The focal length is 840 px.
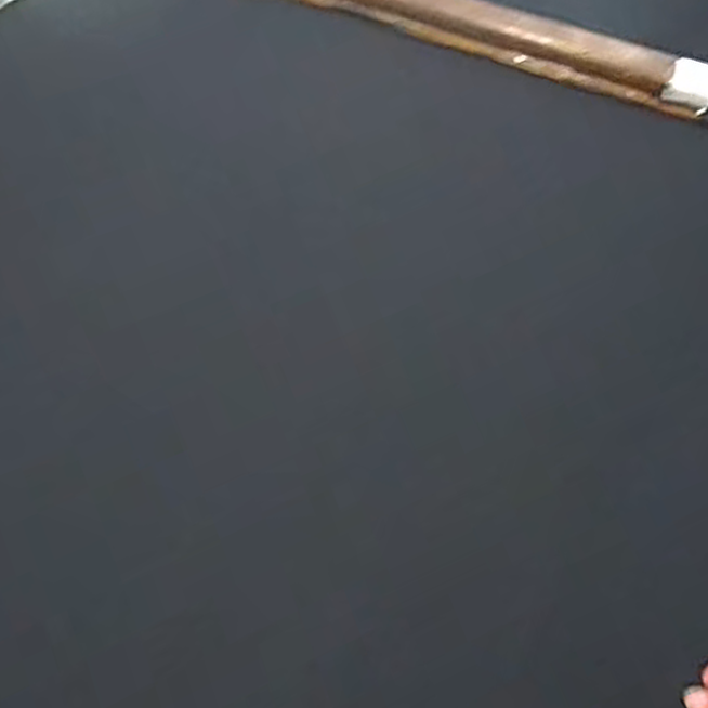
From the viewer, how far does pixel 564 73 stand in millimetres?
1067

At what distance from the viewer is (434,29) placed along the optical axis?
1.15 meters

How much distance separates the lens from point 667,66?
991 mm

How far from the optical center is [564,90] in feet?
3.56

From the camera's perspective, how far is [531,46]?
1.08 metres

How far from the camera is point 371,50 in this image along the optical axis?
1243 millimetres

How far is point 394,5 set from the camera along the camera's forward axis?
1.17 meters
